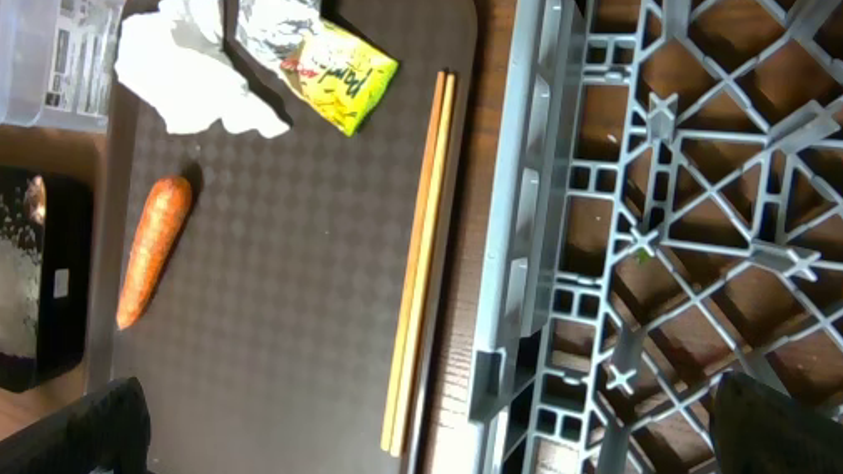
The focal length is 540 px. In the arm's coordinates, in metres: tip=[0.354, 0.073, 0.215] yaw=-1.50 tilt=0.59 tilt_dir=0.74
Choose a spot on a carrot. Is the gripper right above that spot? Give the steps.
Carrot: at (167, 202)
Going straight down, the gripper lands at: (587, 296)
Gap right in the image ≈ -0.292 m
Gap up in the image ≈ 0.054 m
Image right, in the arm's axes = (cos(yaw), sin(yaw)) = (cos(-1.50), sin(-1.50)) = (0.071, -0.997)
Image up, in the arm's axes = (-sin(yaw), cos(yaw)) = (0.997, 0.071)
Move = gap right × image right + gap up × image up = -0.292 × (0.071, -0.997) + 0.054 × (0.997, 0.071) = (0.033, 0.295) m
New position = tip + move = (0.354, 0.073) + (0.033, 0.295) = (0.387, 0.368) m
Distance to move = √(0.033² + 0.295²) = 0.297 m
Lined up (within 0.02 m)? 0.297 ≥ 0.02, so no
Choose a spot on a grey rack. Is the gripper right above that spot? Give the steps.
Grey rack: at (568, 59)
Going straight down, the gripper lands at: (587, 296)
Gap right in the image ≈ -0.007 m
Gap up in the image ≈ 0.119 m
Image right, in the arm's axes = (cos(yaw), sin(yaw)) = (cos(-1.50), sin(-1.50)) = (0.071, -0.997)
Image up, in the arm's axes = (-sin(yaw), cos(yaw)) = (0.997, 0.071)
Move = gap right × image right + gap up × image up = -0.007 × (0.071, -0.997) + 0.119 × (0.997, 0.071) = (0.118, 0.015) m
New position = tip + move = (0.354, 0.073) + (0.118, 0.015) = (0.472, 0.088) m
Distance to move = √(0.118² + 0.015²) = 0.119 m
Lined up (within 0.02 m)? 0.119 ≥ 0.02, so no
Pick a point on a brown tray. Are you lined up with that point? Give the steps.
Brown tray: at (257, 349)
Going straight down, the gripper lands at: (587, 296)
Gap right in the image ≈ -0.230 m
Gap up in the image ≈ -0.051 m
Image right, in the arm's axes = (cos(yaw), sin(yaw)) = (cos(-1.50), sin(-1.50)) = (0.071, -0.997)
Image up, in the arm's axes = (-sin(yaw), cos(yaw)) = (0.997, 0.071)
Move = gap right × image right + gap up × image up = -0.230 × (0.071, -0.997) + (-0.051) × (0.997, 0.071) = (-0.067, 0.226) m
New position = tip + move = (0.354, 0.073) + (-0.067, 0.226) = (0.287, 0.299) m
Distance to move = √((-0.067)² + 0.226²) = 0.236 m
Lined up (within 0.02 m)? 0.236 ≥ 0.02, so no
